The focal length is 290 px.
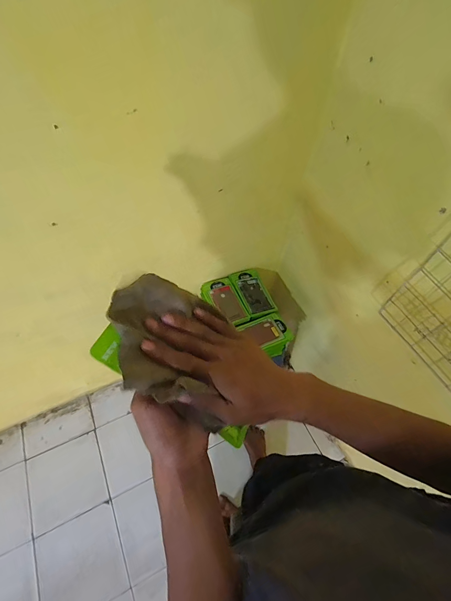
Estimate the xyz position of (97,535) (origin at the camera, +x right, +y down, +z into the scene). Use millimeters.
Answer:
(-500, 920, 1156)

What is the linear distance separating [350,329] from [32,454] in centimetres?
140.7

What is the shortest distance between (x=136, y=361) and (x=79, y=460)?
3.980 ft

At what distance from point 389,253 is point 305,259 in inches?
14.31

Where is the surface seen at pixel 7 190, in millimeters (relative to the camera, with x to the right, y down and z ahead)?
(-436, -220, 590)

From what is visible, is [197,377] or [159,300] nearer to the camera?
[197,377]

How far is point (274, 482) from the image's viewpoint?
0.490m

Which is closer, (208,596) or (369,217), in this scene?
(208,596)

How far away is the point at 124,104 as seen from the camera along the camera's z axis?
613 millimetres

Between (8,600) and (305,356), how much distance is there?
59.20 inches

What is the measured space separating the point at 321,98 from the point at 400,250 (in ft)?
1.416

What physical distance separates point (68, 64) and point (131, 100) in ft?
0.387

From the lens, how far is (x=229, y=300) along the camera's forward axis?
108.5cm

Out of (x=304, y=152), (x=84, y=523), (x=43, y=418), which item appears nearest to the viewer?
(x=304, y=152)

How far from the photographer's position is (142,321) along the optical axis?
1.094ft

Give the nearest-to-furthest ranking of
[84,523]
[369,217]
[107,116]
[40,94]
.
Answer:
[40,94] → [107,116] → [369,217] → [84,523]

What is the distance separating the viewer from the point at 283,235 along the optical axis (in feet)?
3.715

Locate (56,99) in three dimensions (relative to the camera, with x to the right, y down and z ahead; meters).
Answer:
(-0.321, -0.383, 0.562)

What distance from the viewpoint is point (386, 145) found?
663 mm

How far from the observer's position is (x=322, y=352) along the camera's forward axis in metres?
1.191

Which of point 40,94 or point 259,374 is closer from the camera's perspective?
point 259,374

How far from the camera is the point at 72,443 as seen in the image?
49.19 inches

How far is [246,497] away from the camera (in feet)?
1.587
